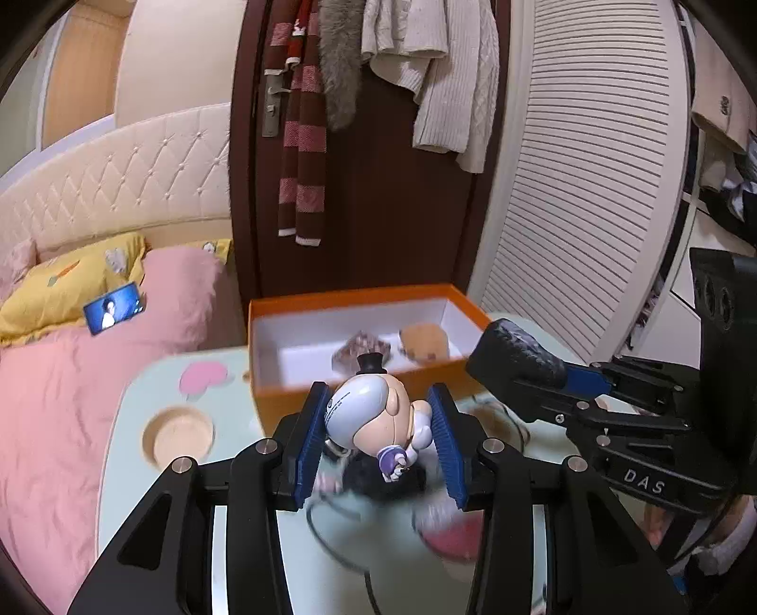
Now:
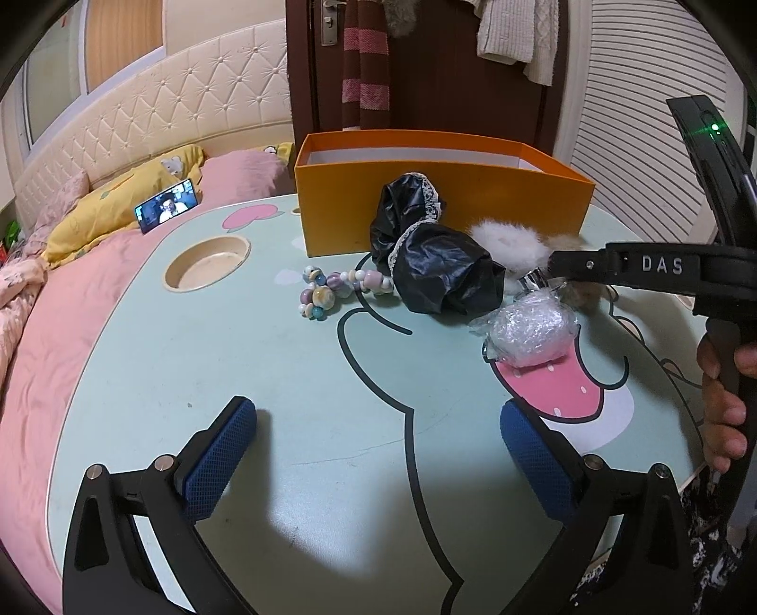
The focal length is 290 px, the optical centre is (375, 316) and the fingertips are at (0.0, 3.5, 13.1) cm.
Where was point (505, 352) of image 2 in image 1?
[427, 529]
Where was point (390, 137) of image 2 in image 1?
[331, 299]
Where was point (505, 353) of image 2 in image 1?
[428, 529]
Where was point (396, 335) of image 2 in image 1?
[349, 520]
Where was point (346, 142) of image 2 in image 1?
[290, 306]
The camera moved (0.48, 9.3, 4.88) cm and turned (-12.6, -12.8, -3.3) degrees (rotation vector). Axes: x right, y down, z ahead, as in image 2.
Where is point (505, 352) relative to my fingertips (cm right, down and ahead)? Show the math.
In image 1: (427, 529)
Lens distortion: too large to triangulate
Depth by eye ≈ 12.1 cm
Right of the camera ≈ 5.9 cm
Down from the camera ≈ 1.6 cm
From the fingertips = (right, down, depth) − fingertips = (5.9, 1.6, 12.1) − (0.0, 3.5, 13.1) = (5.9, -1.9, -1.0) cm
Would closing now pinch that exact spot? no
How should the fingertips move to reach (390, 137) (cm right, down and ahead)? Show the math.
In image 1: (331, 299)
Lens distortion: too large to triangulate
Depth by eye ≈ 25.0 cm
Right of the camera ≈ 1.5 cm
Down from the camera ≈ -18.0 cm
From the fingertips = (right, down, depth) − fingertips = (1.5, -18.0, 25.0) − (0.0, 3.5, 13.1) = (1.5, -21.5, 11.9) cm
Would closing now pinch that exact spot? no
